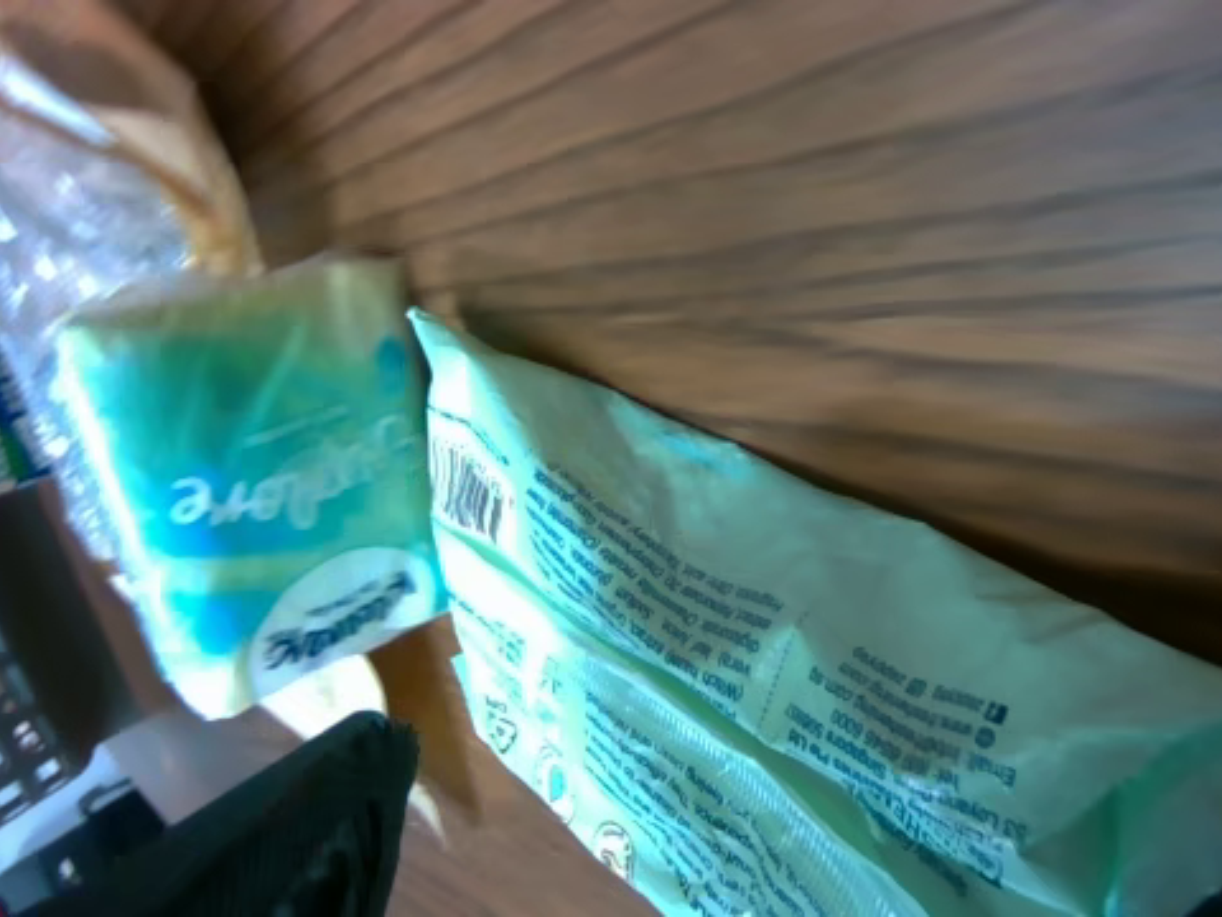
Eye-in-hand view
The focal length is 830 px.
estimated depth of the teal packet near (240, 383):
0.13m.
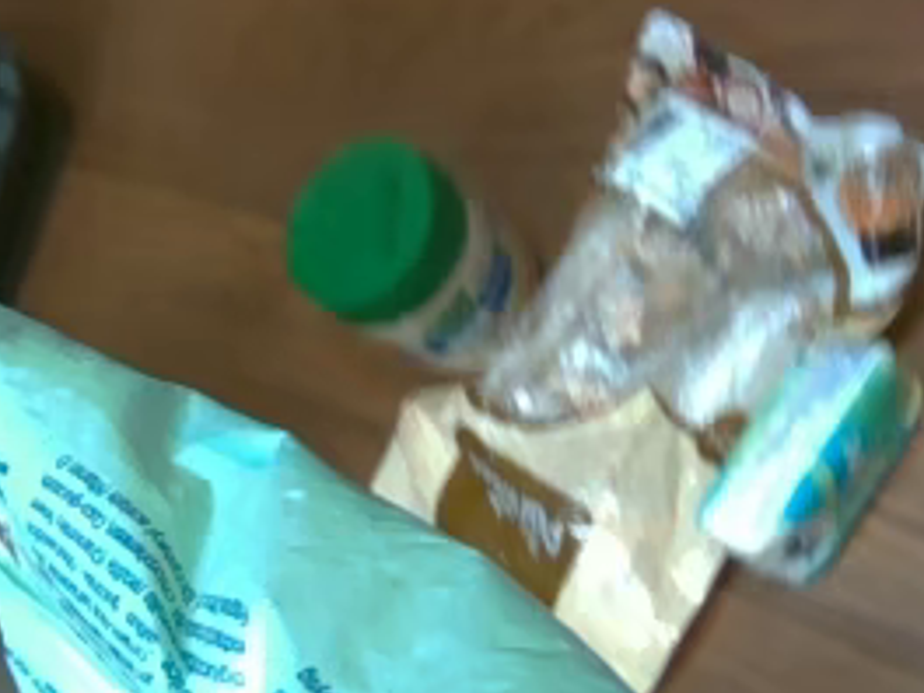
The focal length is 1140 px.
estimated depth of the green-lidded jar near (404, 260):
0.39m.
